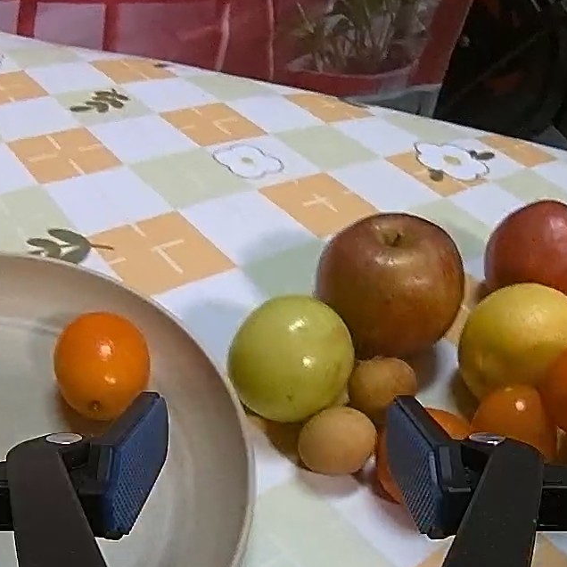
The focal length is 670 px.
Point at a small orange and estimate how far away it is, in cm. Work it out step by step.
Position in the image: (102, 365)
Opposite edges: (53, 366), (150, 366)
Size in the image = 150 - 53 = 97 px
Actual size ≈ 3.4 cm
Distance = focal length · actual size / size in the image = 670 · 3.4 / 97 = 23.5 cm
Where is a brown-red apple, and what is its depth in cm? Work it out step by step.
Position in the image: (391, 271)
Opposite edges: (354, 222), (435, 344)
Size in the image = √((435 - 354)² + (344 - 222)²) = 146 px
Actual size ≈ 6.1 cm
Distance = focal length · actual size / size in the image = 670 · 6.1 / 146 = 28.0 cm
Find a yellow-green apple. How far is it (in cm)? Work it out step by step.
Position in the image: (291, 358)
Opposite edges: (237, 393), (347, 330)
Size in the image = √((347 - 237)² + (393 - 330)²) = 127 px
Actual size ≈ 4.7 cm
Distance = focal length · actual size / size in the image = 670 · 4.7 / 127 = 24.8 cm
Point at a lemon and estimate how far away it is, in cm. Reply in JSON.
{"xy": [523, 341], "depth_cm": 25.2}
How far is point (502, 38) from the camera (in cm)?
135.4
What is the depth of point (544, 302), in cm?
26.2
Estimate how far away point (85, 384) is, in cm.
21.8
